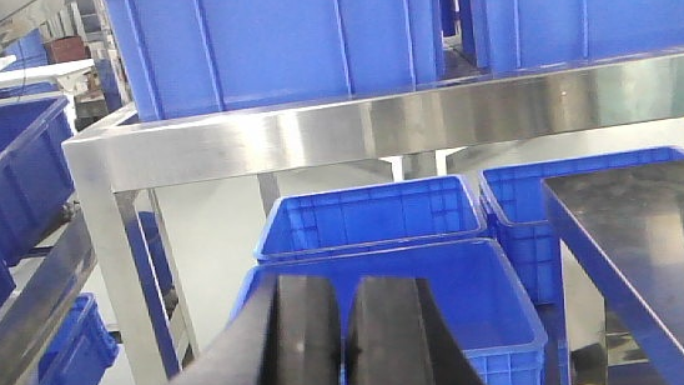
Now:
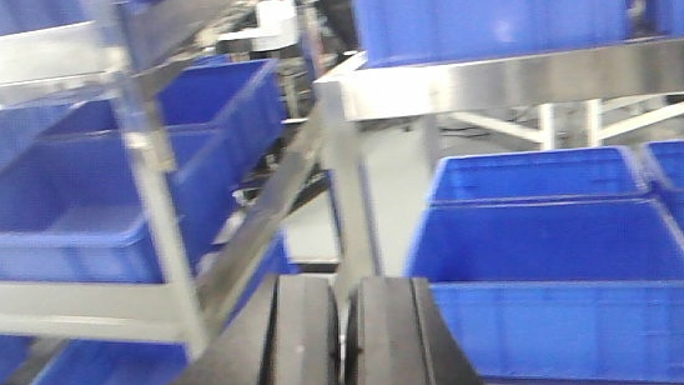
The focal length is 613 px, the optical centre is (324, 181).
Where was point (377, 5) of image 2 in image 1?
[142, 41]
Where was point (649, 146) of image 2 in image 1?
[484, 174]
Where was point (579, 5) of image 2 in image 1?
[387, 40]
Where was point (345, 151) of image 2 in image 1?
[116, 232]
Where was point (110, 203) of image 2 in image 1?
out of view
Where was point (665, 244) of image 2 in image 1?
[506, 292]
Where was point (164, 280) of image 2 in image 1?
out of view
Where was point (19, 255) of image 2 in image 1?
out of view
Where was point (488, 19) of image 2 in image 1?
[283, 57]
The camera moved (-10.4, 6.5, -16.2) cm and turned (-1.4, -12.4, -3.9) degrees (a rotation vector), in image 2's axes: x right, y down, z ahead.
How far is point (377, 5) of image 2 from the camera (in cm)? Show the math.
In image 1: (142, 41)
Lens distortion: small
With the camera's turn undone = (142, 41) rotated by (1.4, 12.4, 3.9) degrees = (289, 23)
Shift in x = 289 - 377 = -88 px
Pixels from centre = 289 - 324 = -35 px
Depth = (focal length × move right - pixels from centre × move ahead) / shift = (613 × (-10.4) - (-35) × (-16.2)) / (-88) = (-6375.2 - 567) / (-88) = -6942.2 / (-88) = 78.9 cm
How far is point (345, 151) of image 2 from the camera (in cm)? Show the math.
In image 1: (116, 232)
Lens distortion: small
With the camera's turn undone = (116, 232) rotated by (1.4, 12.4, 3.9) degrees = (254, 206)
Shift in x = 254 - 345 = -91 px
Pixels from centre = 254 - 324 = -70 px
Depth = (focal length × move right - pixels from centre × move ahead) / shift = (613 × (-10.4) - (-70) × (-16.2)) / (-91) = (-6375.2 - 1134) / (-91) = -7509.2 / (-91) = 82.5 cm
